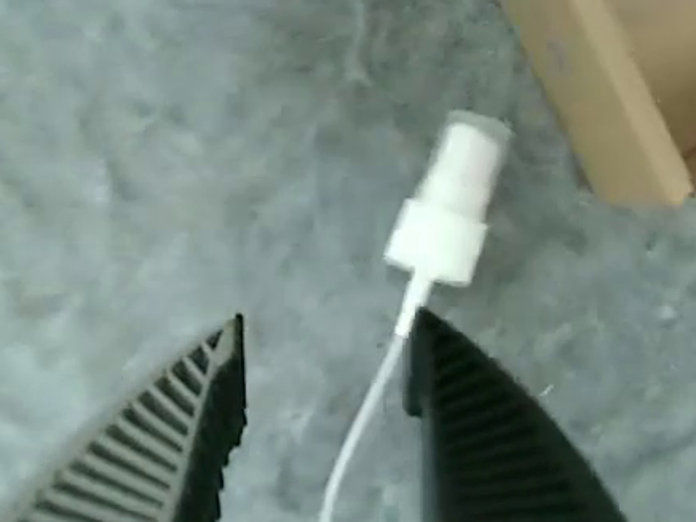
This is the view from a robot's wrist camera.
range the spot at x=680, y=433 to the box @ x=613, y=64: 109 millimeters
nearer of the spot at x=680, y=433 and the box @ x=613, y=64: The box @ x=613, y=64
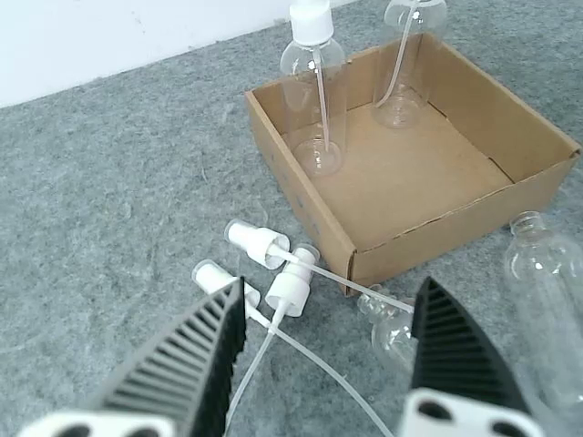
range the spot at x=349, y=389 to the shallow brown cardboard box @ x=455, y=228: 110 millimeters
nearer of the shallow brown cardboard box @ x=455, y=228 and the grey felt desk @ x=110, y=181: The shallow brown cardboard box
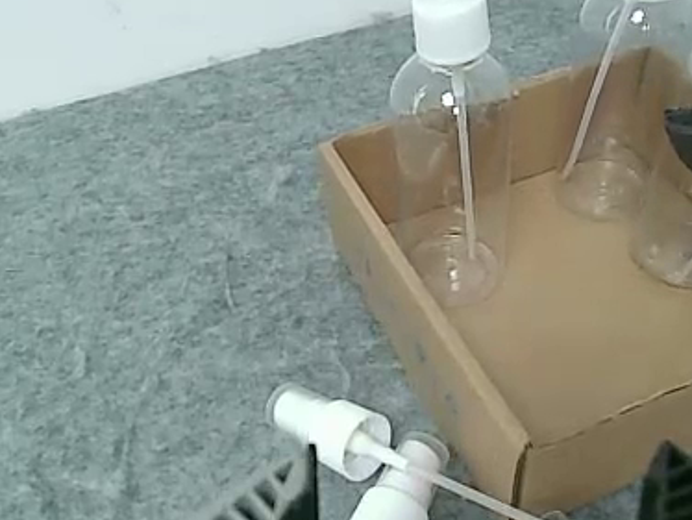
range the spot at x=432, y=235 to the spot at x=476, y=56: 86 millimeters
nearer of the spot at x=476, y=56 and the spot at x=544, y=287: The spot at x=476, y=56
